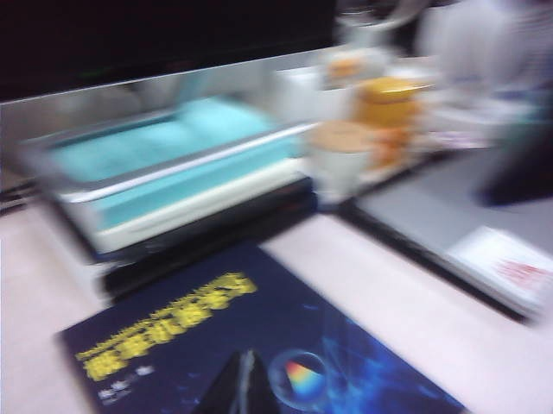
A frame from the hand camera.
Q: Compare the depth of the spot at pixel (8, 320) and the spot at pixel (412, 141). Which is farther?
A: The spot at pixel (412, 141)
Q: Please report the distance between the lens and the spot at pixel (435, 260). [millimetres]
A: 429 millimetres
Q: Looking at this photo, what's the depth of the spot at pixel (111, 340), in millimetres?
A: 317 millimetres
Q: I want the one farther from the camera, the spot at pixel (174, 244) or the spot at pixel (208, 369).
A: The spot at pixel (174, 244)
